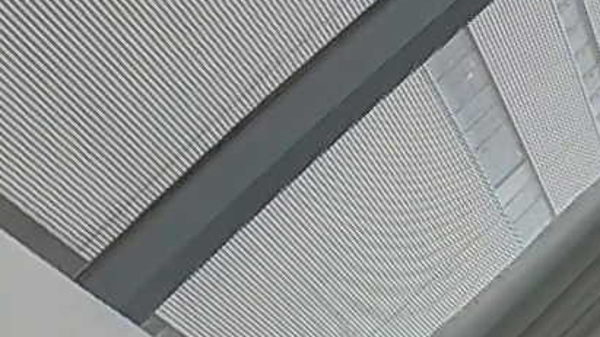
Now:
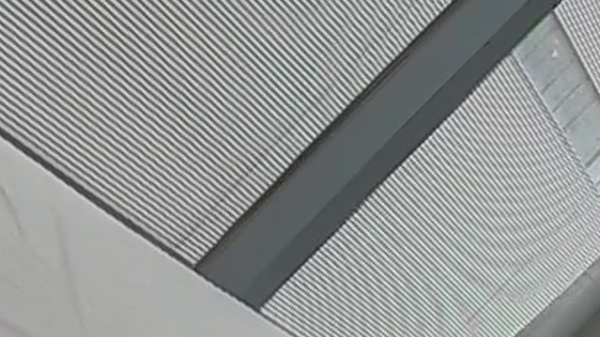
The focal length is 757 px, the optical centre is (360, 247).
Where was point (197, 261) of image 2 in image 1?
[79, 271]
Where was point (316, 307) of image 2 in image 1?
[197, 324]
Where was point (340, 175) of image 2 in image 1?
[229, 190]
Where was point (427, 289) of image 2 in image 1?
[314, 308]
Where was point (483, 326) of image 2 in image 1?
out of view
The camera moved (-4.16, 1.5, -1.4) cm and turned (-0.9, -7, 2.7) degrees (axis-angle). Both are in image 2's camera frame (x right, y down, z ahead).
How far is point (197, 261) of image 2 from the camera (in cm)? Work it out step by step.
Same point in image 1: (79, 271)
Lens distortion: too large to triangulate
Depth ≈ 151.9 cm
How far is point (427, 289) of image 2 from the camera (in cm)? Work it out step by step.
Same point in image 1: (314, 308)
Lens distortion: small
With the camera's turn undone = (314, 308) rotated by (0.9, 7, -2.7) degrees = (409, 296)
Disparity in x = 409 - 427 = -18 px
Pixels from centre = 409 - 360 = 49 px
Depth = (focal length · move right - pixels from centre · move ahead) / disparity = (757 · (-4.16) - 49 · (-1.4)) / (-18) = (-3149.12 - (-68.6)) / (-18) = -3080.52 / (-18) = 171.1 cm
